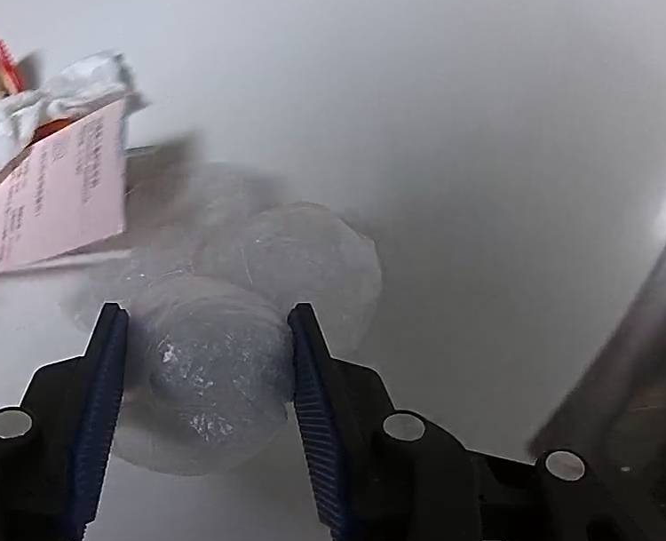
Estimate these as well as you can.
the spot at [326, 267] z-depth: 133 millimetres
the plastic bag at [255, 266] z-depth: 129 millimetres
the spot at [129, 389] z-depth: 110 millimetres
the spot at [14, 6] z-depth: 280 millimetres
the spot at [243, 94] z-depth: 247 millimetres
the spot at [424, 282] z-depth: 206 millimetres
